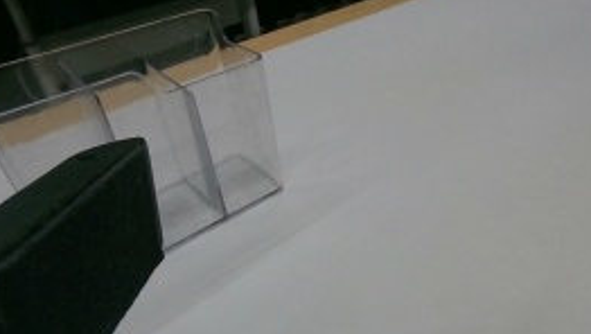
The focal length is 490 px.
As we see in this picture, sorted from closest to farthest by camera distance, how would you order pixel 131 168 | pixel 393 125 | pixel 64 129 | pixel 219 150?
1. pixel 131 168
2. pixel 64 129
3. pixel 219 150
4. pixel 393 125

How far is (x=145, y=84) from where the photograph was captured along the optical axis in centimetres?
23.8

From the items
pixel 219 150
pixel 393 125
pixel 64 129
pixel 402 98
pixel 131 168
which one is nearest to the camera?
pixel 131 168

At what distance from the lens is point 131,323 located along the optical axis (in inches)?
9.55

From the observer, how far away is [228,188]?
0.29 meters

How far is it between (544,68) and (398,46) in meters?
0.15

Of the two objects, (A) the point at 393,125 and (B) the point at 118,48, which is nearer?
(B) the point at 118,48

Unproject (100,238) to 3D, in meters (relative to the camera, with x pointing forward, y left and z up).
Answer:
(0.076, 0.028, -0.011)

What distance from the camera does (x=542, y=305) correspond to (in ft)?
0.68

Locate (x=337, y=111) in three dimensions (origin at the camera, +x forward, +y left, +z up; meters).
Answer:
(0.390, -0.034, 0.044)

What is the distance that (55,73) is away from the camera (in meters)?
0.27

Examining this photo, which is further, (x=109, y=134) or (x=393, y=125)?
(x=393, y=125)

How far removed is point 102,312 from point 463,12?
56.7 centimetres

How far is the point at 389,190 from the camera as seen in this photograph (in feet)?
0.97

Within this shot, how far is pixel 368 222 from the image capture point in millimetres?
275

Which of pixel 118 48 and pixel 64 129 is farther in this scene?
pixel 118 48

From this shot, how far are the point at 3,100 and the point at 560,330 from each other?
0.920ft

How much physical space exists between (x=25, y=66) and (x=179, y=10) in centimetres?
166.3

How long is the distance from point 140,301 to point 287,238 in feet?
0.26

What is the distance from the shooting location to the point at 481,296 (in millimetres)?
219

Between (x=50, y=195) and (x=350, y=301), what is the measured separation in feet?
0.59

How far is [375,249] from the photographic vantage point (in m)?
0.26

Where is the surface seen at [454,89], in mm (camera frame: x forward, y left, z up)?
(398, -133, 65)
